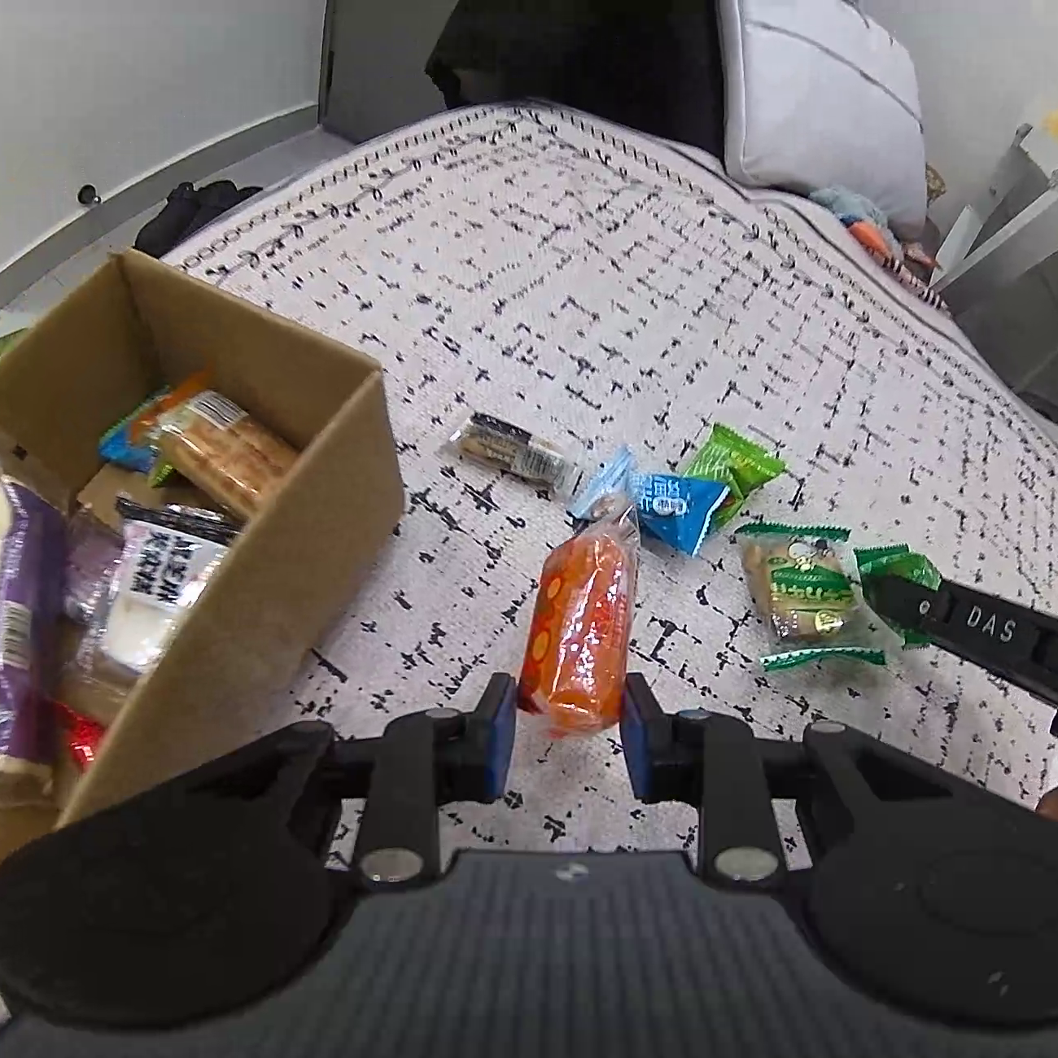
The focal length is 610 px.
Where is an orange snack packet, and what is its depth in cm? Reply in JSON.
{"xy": [579, 627], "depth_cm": 14.3}
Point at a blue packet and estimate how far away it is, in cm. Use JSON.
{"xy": [670, 508], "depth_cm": 26.3}
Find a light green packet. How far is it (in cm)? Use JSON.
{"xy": [738, 468], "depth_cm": 28.6}
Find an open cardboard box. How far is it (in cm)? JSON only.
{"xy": [275, 587], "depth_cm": 16.5}
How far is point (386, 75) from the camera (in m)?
1.042
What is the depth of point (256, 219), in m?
0.324
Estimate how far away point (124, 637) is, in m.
0.180
